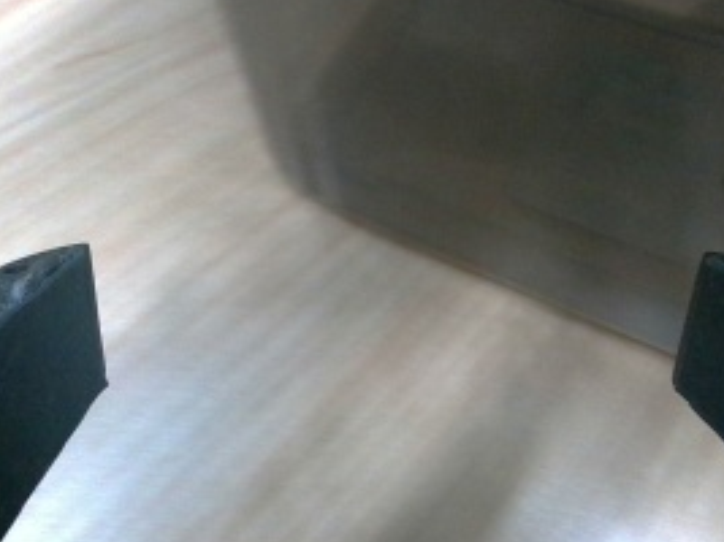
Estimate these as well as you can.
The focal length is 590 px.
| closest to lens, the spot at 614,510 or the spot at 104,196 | The spot at 614,510. |
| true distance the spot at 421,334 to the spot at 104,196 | 10.1 centimetres. |
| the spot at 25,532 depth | 12.9 centimetres. |
